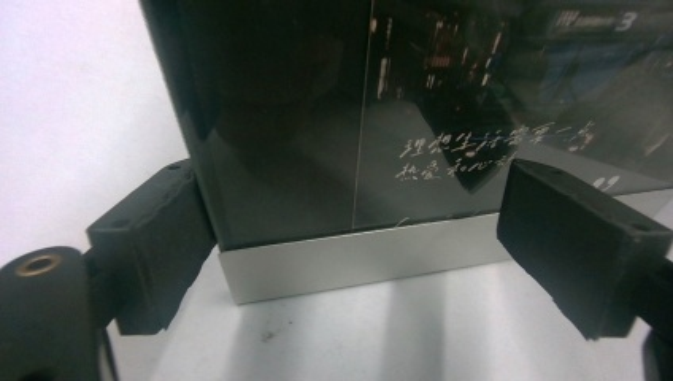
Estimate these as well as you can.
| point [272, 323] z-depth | 11.1cm |
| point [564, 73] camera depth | 7.2cm |
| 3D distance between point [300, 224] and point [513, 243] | 5.5cm |
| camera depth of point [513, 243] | 8.8cm |
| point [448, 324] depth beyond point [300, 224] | 2.9cm |
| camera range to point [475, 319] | 11.7cm |
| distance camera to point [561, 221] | 7.4cm |
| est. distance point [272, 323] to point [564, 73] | 10.4cm |
